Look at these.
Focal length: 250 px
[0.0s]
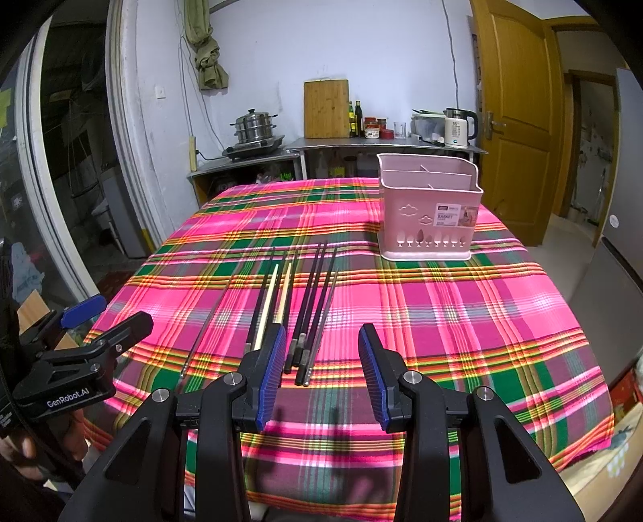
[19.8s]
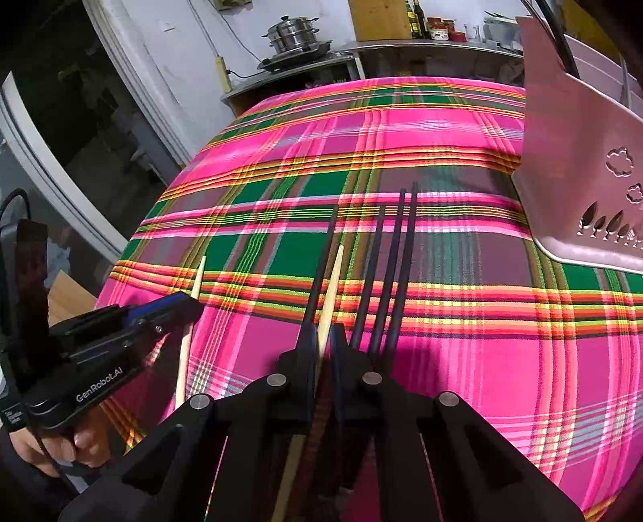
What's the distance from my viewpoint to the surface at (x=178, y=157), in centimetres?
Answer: 111.6
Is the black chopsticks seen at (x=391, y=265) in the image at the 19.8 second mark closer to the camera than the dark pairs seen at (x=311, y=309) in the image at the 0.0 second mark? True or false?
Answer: True.
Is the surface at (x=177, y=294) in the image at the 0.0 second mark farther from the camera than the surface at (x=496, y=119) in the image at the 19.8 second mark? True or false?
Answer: True.
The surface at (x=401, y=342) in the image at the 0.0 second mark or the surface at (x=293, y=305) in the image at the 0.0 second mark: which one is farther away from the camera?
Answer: surface at (x=293, y=305) in the image at the 0.0 second mark
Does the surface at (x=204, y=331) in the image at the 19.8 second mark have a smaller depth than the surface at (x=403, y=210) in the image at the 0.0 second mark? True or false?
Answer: True.
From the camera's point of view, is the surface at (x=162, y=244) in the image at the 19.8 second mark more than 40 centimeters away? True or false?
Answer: False.
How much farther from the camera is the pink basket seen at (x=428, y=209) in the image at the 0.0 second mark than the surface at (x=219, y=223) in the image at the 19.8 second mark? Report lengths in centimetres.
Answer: 7.6
